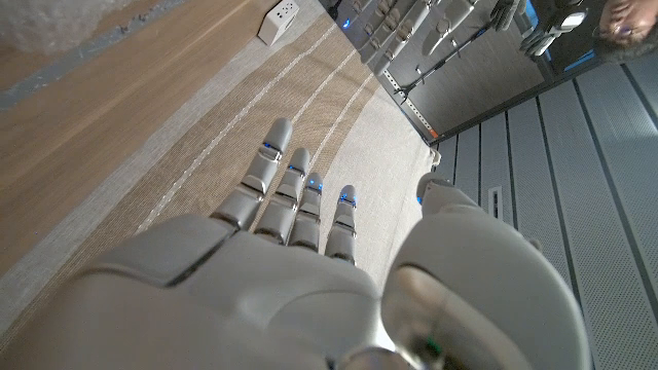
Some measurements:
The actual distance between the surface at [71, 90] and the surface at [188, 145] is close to 27 cm.
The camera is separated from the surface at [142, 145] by 44 cm.
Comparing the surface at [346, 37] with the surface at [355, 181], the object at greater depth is the surface at [346, 37].
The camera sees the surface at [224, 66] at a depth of 59 cm.
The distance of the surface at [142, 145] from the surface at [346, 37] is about 81 cm.
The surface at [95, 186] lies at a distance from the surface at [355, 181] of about 60 cm.
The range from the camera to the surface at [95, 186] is 38 cm.
